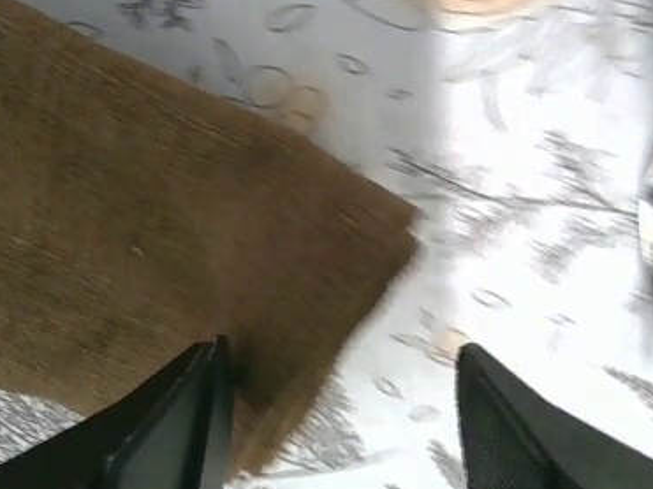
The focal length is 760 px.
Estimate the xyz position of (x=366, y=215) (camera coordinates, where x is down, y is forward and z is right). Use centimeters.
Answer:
(-0.5, 12.4, 0.7)

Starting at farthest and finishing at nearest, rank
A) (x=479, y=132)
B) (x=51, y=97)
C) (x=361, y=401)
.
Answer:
(x=361, y=401) > (x=479, y=132) > (x=51, y=97)

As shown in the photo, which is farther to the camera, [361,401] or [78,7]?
[361,401]

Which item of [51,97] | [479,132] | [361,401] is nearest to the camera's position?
[51,97]

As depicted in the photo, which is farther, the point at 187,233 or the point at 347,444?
the point at 347,444

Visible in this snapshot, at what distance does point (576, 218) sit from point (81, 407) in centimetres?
11.4

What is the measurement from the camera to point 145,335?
0.16 metres

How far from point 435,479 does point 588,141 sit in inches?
3.72

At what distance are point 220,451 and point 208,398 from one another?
0.051 feet

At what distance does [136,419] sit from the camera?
10.0cm

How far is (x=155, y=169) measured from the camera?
13.6cm

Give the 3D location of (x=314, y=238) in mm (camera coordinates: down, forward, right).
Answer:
(-1, 128, -2)

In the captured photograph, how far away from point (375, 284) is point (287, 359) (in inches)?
1.02

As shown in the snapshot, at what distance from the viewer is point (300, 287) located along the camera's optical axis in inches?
5.20

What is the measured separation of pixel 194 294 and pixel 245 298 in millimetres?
15

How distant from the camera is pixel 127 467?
0.274ft

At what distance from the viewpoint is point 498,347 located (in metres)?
0.18

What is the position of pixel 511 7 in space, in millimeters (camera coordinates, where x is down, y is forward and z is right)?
(-45, 144, 35)

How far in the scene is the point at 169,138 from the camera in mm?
131

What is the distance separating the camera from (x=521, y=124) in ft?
0.50

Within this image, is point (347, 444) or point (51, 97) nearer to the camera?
point (51, 97)

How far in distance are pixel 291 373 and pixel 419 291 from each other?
0.04 m

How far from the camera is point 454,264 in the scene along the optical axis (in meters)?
0.17
